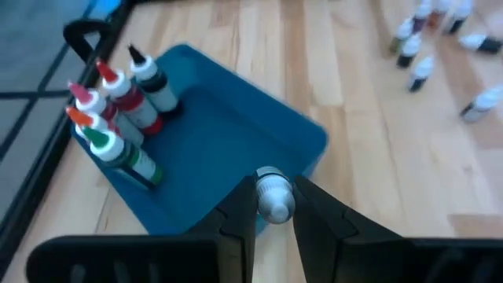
Does the green-labelled bottle at column 122, row 156 appear somewhere other than left of the photo's centre? -> No
Would a gripper nudging the green-labelled bottle at column 122, row 156 straight to the image's closest side edge push it left or right? -> Left
